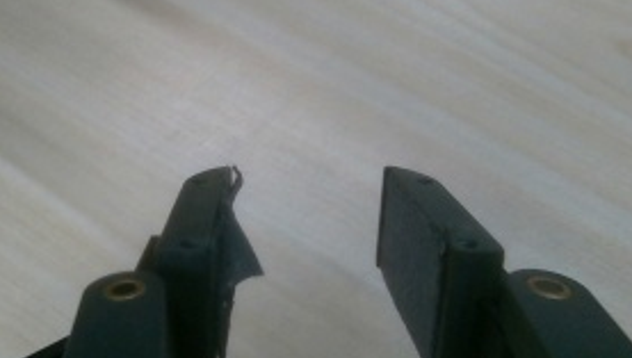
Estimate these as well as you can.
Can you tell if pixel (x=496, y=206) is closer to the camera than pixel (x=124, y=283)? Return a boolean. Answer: false
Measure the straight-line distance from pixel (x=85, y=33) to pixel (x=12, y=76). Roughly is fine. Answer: 30 mm
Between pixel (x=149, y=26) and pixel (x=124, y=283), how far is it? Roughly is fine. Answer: 129 mm
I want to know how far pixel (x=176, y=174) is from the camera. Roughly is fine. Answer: 155 mm
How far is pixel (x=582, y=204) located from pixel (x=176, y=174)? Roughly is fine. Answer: 124 mm
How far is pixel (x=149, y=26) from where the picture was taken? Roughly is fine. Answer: 171 mm
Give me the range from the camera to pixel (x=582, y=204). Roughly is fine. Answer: 157 mm
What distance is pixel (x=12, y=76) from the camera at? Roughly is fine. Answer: 164 mm
